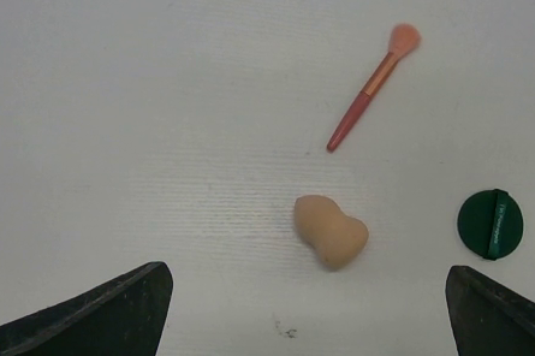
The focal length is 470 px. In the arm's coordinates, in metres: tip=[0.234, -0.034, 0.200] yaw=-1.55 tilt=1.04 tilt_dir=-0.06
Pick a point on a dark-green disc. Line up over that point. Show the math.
Dark-green disc: pixel (489, 223)
Spot straight below the gripper: (284, 284)
Error right in the image ≈ 0.150 m
Error up in the image ≈ 0.045 m
Image right, in the arm's axes = (cos(yaw), sin(yaw)) = (cos(-1.55), sin(-1.55)) = (0.021, -1.000)
Image up, in the arm's axes = (-sin(yaw), cos(yaw)) = (1.000, 0.021)
Move = error right × image right + error up × image up = 0.150 × (0.021, -1.000) + 0.045 × (1.000, 0.021) = (0.048, -0.149) m
Goal = tip + move = (0.234, -0.034) + (0.048, -0.149) = (0.282, -0.183) m
Distance to move = √(0.048² + (-0.149)²) = 0.157 m
Lined up before the move (within 0.02 m)? 0.157 ≥ 0.02, so no
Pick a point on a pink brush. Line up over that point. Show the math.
Pink brush: pixel (404, 40)
Spot straight below the gripper: (284, 284)
Error right in the image ≈ 0.088 m
Error up in the image ≈ 0.185 m
Image right, in the arm's axes = (cos(yaw), sin(yaw)) = (cos(-1.55), sin(-1.55)) = (0.021, -1.000)
Image up, in the arm's axes = (-sin(yaw), cos(yaw)) = (1.000, 0.021)
Move = error right × image right + error up × image up = 0.088 × (0.021, -1.000) + 0.185 × (1.000, 0.021) = (0.187, -0.084) m
Goal = tip + move = (0.234, -0.034) + (0.187, -0.084) = (0.421, -0.118) m
Distance to move = √(0.187² + (-0.084)²) = 0.205 m
Lined up before the move (within 0.02 m)? 0.205 ≥ 0.02, so no
